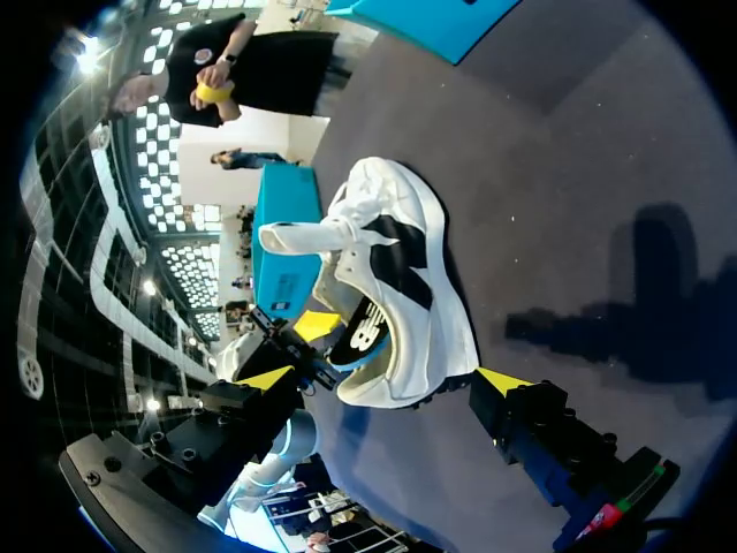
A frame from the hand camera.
How far back from the lens is the point at [363, 169]?
=> 266 mm
Which is at a greater distance from the camera, the point at [533, 180] or the point at [309, 181]?
=> The point at [309, 181]
The point at [387, 116] from the point at [309, 181], distance?
=> 333 mm
Distance of the point at [219, 431] from the lens?
=> 50 mm
How far is the point at [219, 431] to the point at [363, 169]?
=> 282 mm
How far is the point at [387, 116] from me, looking through this camera?
=> 312 mm
